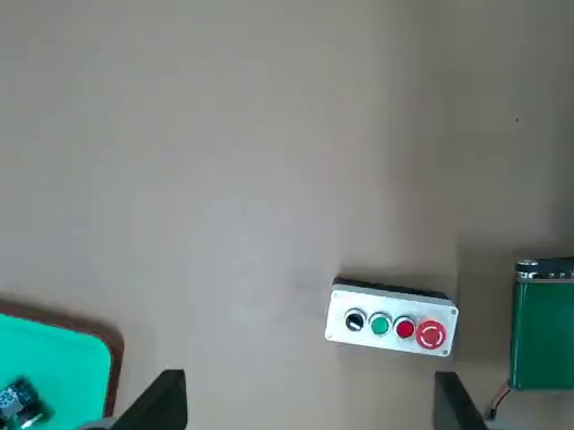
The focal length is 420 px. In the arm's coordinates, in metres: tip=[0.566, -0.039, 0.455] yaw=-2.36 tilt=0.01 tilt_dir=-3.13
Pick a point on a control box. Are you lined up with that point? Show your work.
Control box: at (378, 316)
Where the gripper would land: (332, 234)
Error right in the image: about 0.060 m
Error up in the image: about -0.099 m
Image right, in the arm's axes = (cos(yaw), sin(yaw)) = (cos(-2.36), sin(-2.36)) = (-0.710, -0.704)
Image up, in the arm's axes = (-sin(yaw), cos(yaw)) = (0.704, -0.710)
Move = error right * image right + error up * image up = 0.060 * (-0.710, -0.704) + (-0.099) * (0.704, -0.710) = (-0.112, 0.028) m
Target = tip + move = (0.566, -0.039) + (-0.112, 0.028) = (0.454, -0.011) m
Length of the move = sqrt((-0.112)^2 + 0.028^2) = 0.115 m
Lined up (within 0.02 m)? 0.115 >= 0.02, so no
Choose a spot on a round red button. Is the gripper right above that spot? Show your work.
Round red button: at (432, 333)
Where the gripper would land: (332, 234)
Error right in the image: about 0.128 m
Error up in the image: about -0.119 m
Image right, in the arm's axes = (cos(yaw), sin(yaw)) = (cos(-2.36), sin(-2.36)) = (-0.710, -0.704)
Image up, in the arm's axes = (-sin(yaw), cos(yaw)) = (0.704, -0.710)
Move = error right * image right + error up * image up = 0.128 * (-0.710, -0.704) + (-0.119) * (0.704, -0.710) = (-0.175, -0.006) m
Target = tip + move = (0.566, -0.039) + (-0.175, -0.006) = (0.391, -0.045) m
Length of the move = sqrt((-0.175)^2 + (-0.006)^2) = 0.175 m
Lined up (within 0.02 m)? 0.175 >= 0.02, so no
